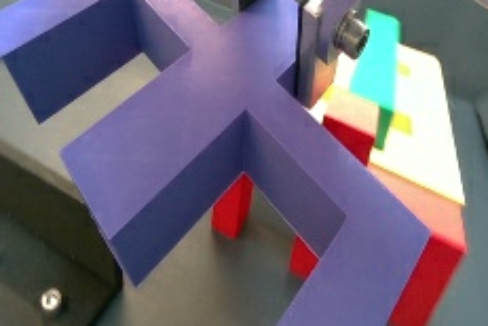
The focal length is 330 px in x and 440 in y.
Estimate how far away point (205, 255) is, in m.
0.23
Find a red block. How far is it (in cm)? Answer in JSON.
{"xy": [349, 119], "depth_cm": 18.6}
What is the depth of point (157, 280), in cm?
21.6
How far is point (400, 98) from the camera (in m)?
0.33
